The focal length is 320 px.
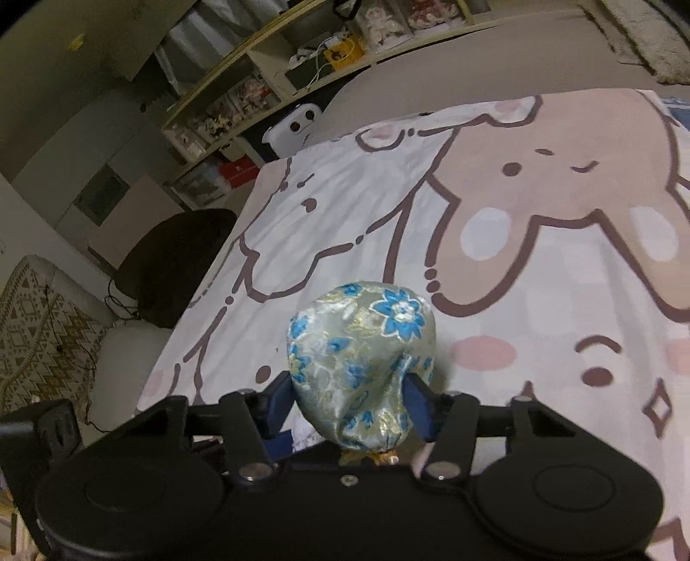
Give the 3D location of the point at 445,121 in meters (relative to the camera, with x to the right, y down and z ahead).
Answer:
(0.134, -0.255, 0.397)

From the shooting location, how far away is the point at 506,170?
11.64 inches

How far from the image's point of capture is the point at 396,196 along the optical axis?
36.3cm

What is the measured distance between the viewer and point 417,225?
0.32 metres

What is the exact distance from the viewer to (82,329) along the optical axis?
3.371ft

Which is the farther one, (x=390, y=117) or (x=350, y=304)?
(x=390, y=117)

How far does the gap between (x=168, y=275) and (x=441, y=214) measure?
3.153 ft

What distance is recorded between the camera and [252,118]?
1.11 meters

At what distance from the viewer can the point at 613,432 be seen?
13.6cm

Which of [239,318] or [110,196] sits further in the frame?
[110,196]

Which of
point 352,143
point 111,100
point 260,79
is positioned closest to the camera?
point 352,143

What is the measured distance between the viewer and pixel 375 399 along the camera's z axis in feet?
0.42

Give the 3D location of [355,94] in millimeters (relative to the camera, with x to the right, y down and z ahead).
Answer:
(10, -510, 685)

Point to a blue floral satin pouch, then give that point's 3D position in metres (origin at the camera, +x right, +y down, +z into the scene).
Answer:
[367, 354], at (0.006, 0.021, 0.123)

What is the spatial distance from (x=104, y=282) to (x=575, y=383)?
5.825ft

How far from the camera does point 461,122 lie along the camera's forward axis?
382mm

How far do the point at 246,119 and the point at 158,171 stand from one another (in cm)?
115.9

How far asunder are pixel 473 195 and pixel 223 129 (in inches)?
54.05
